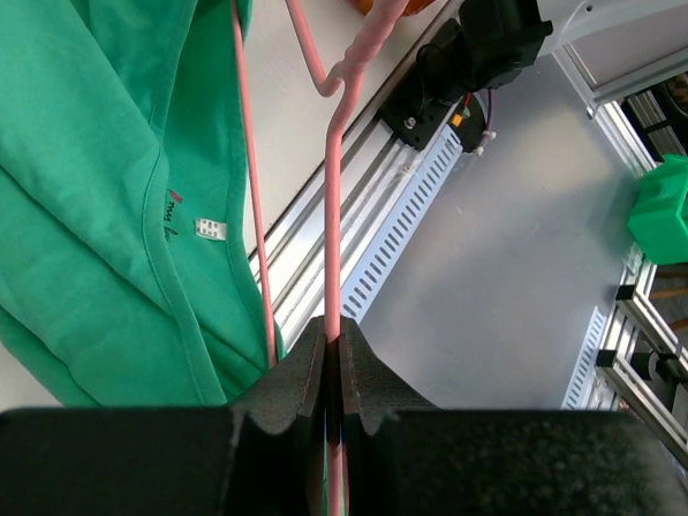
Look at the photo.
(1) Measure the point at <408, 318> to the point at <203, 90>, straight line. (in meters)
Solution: It's about 0.309 m.
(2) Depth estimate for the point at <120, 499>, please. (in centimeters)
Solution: That's 2.9 cm.
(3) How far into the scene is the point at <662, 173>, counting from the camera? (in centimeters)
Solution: 81.3 cm, roughly.
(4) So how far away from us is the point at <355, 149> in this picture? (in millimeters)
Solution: About 488 mm from the camera.
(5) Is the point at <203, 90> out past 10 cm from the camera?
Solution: Yes.
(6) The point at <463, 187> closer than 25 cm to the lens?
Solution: No.
